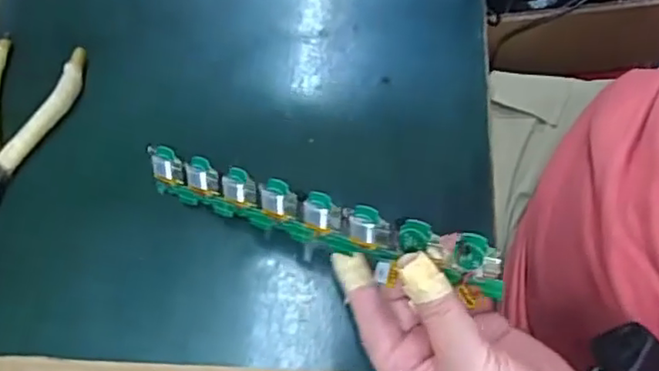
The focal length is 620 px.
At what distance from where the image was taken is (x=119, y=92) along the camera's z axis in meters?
0.430

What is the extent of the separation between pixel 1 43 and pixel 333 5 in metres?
0.228

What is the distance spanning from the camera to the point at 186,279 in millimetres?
387

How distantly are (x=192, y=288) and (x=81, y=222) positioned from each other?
0.085 metres

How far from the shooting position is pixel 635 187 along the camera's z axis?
1.199 feet

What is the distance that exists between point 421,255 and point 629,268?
15.0 cm

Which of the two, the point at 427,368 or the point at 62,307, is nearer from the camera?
the point at 427,368

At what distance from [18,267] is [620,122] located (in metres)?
0.399

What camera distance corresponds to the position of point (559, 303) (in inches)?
16.31

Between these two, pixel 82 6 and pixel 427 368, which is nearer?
pixel 427 368

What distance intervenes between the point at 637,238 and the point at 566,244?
68 millimetres

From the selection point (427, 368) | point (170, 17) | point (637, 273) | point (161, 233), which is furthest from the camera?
point (170, 17)

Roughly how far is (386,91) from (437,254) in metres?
0.171

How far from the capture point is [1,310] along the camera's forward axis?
369 mm

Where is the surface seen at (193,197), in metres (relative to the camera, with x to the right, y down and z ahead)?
(-0.085, 0.008, 0.383)

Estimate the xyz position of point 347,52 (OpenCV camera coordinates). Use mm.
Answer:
(13, -94, 442)

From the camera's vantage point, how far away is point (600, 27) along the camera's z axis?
62.2 centimetres

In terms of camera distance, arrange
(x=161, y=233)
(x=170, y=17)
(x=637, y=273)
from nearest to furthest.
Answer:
(x=637, y=273)
(x=161, y=233)
(x=170, y=17)

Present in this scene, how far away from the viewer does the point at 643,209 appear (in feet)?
1.169

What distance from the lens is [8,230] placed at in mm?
388

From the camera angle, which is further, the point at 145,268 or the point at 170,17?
the point at 170,17

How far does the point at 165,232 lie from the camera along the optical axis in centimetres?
40.1

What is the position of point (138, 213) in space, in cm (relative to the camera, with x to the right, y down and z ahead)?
(-12.6, 1.9, 40.6)
